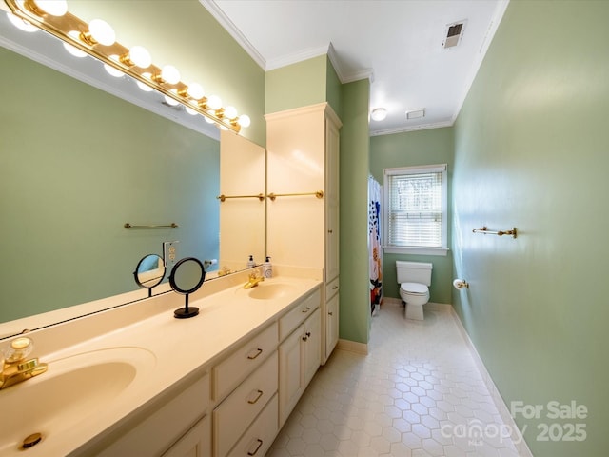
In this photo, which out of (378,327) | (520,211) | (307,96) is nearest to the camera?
(520,211)

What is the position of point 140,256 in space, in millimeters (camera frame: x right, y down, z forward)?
(-784, 134, 1116)

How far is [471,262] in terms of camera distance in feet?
7.46

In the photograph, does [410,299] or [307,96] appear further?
[410,299]

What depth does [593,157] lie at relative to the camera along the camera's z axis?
0.81 meters

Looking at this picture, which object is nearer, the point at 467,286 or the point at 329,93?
the point at 329,93

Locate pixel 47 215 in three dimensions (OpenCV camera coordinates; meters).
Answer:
(-0.93, -0.05, 0.84)

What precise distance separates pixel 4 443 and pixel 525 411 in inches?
81.9

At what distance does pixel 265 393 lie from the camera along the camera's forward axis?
1.14 metres

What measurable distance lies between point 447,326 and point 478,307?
93 centimetres

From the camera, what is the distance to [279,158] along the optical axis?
79.7 inches

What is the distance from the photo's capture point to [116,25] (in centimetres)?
109

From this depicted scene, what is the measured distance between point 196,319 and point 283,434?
0.93 metres

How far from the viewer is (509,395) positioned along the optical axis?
144 cm

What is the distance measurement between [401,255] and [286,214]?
226cm

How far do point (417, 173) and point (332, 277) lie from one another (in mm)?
2258

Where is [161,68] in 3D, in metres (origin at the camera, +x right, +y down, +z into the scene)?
(-0.78, -0.88, 1.28)

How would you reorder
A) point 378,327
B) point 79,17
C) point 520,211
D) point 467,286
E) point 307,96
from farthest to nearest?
1. point 378,327
2. point 467,286
3. point 307,96
4. point 520,211
5. point 79,17

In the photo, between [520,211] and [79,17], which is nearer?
[79,17]

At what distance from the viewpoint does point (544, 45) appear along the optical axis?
1062 mm

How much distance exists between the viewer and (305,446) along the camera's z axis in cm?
133

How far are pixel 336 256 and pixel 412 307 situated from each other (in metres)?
1.55

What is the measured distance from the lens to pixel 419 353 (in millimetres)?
2256
